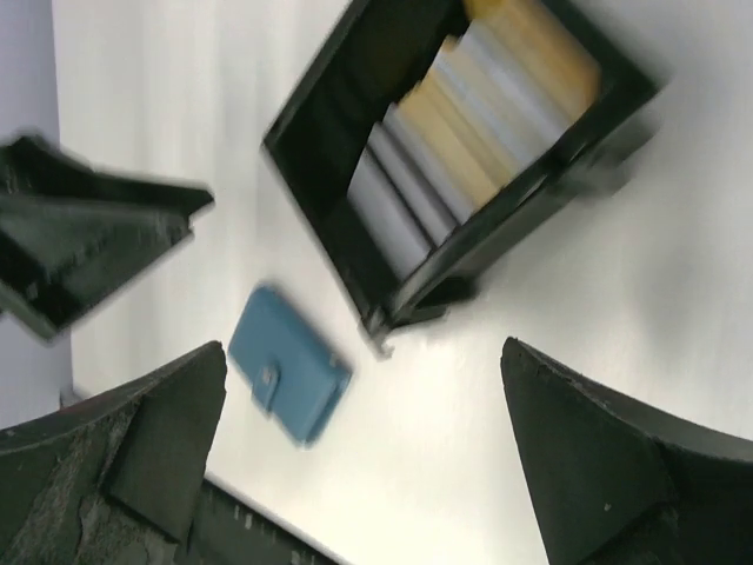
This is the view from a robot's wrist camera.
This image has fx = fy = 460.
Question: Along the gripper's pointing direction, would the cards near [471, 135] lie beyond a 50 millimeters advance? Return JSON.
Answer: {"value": true}

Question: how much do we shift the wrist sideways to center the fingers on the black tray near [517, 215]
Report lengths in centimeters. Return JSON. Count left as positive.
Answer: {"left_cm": -5.9}

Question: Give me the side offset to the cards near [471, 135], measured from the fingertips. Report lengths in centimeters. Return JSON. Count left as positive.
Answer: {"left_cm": -5.0}

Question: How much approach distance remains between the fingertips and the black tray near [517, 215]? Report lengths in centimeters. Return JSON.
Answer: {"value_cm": 5.5}

